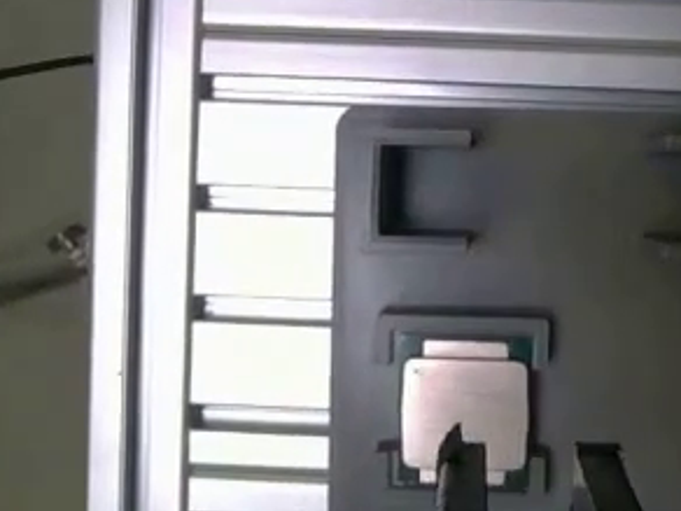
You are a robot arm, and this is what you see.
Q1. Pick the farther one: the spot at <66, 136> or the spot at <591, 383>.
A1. spot at <66, 136>

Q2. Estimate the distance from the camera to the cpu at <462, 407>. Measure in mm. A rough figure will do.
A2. 310

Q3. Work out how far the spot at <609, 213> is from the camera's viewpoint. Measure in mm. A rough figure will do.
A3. 311

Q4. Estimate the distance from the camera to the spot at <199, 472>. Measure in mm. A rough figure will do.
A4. 349

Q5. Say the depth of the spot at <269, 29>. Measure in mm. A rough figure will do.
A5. 330

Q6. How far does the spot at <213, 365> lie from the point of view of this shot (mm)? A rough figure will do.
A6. 343

